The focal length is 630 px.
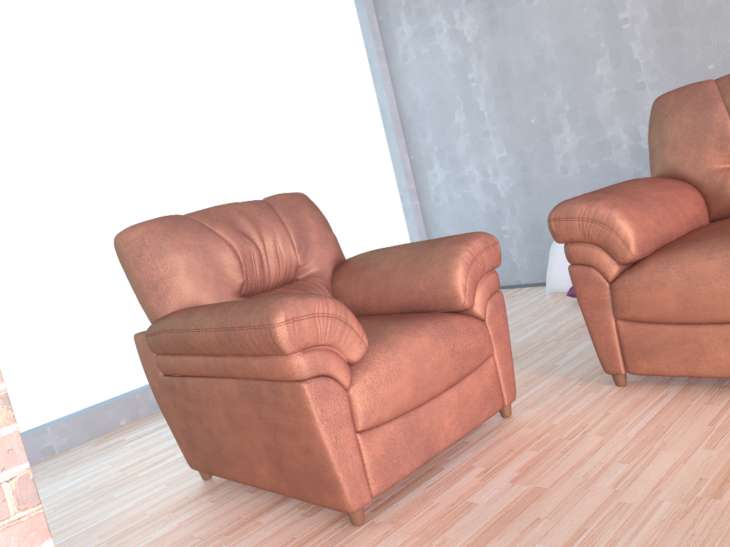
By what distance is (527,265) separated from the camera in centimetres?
429

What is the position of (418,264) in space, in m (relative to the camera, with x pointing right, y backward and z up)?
(0.18, -2.08, 0.03)

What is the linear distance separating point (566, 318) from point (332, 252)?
1420 millimetres

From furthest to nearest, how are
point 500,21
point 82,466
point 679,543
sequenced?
point 500,21 → point 82,466 → point 679,543

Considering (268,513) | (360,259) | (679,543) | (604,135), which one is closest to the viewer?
(679,543)

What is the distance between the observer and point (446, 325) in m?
1.88

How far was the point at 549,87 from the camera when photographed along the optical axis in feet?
12.7

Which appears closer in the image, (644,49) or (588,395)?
(588,395)

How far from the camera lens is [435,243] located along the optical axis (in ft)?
6.96

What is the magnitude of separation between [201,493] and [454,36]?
3384 mm

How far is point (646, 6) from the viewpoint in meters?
3.38

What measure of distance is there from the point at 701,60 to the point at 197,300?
2835 mm

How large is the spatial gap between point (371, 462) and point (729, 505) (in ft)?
2.65

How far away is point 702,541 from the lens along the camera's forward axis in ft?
4.06

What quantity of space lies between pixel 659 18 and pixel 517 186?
1.27 m

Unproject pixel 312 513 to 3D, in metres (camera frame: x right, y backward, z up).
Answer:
(-0.15, -1.75, -0.67)

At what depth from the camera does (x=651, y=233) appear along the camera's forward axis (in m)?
2.03

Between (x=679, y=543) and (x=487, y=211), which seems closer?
(x=679, y=543)

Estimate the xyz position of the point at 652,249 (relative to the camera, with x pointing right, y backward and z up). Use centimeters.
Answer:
(92, -203, 8)

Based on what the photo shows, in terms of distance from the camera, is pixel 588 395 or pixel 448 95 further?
pixel 448 95

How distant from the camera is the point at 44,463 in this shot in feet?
9.45

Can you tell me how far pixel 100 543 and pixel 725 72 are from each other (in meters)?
3.44

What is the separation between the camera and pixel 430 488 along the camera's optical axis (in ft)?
5.69
